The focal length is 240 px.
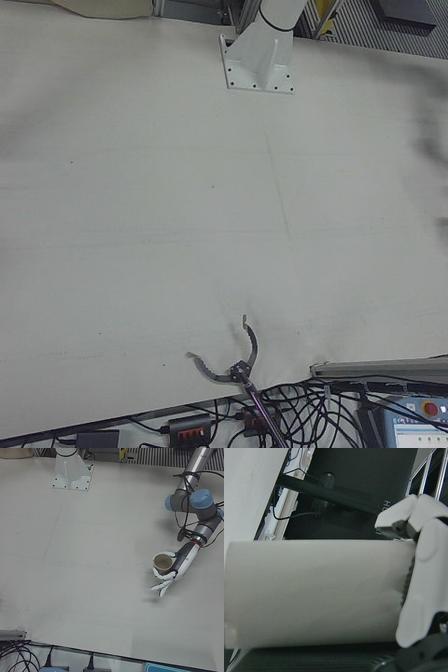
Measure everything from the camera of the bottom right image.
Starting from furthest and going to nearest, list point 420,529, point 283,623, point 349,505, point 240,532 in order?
1. point 349,505
2. point 240,532
3. point 283,623
4. point 420,529

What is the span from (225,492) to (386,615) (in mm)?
308

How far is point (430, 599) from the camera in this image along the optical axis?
92 mm

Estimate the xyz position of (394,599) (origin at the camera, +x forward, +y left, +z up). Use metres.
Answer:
(0.135, -0.032, -0.022)

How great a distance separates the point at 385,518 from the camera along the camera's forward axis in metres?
0.116

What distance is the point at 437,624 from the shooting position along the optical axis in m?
0.091

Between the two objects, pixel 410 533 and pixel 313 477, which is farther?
pixel 313 477

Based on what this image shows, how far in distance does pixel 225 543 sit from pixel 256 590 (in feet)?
1.025

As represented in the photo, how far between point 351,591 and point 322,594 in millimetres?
13

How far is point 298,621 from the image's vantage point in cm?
14.6

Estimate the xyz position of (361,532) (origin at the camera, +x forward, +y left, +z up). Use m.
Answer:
(0.738, -0.078, 0.083)

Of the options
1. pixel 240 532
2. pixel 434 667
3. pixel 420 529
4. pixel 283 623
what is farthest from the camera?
pixel 240 532

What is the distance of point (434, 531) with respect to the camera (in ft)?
0.324

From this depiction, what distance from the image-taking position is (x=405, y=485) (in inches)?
29.55

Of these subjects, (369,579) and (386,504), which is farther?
(386,504)

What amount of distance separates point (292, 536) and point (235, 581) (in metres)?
0.653

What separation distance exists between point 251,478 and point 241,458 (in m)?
0.057

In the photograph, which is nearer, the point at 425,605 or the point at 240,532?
the point at 425,605

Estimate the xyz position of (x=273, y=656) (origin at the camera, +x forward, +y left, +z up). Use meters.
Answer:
(0.113, 0.030, -0.045)

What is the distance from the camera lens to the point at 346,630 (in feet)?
0.460

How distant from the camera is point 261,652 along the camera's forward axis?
117 millimetres

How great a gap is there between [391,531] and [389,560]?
0.040 metres

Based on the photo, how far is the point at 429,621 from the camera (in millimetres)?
90
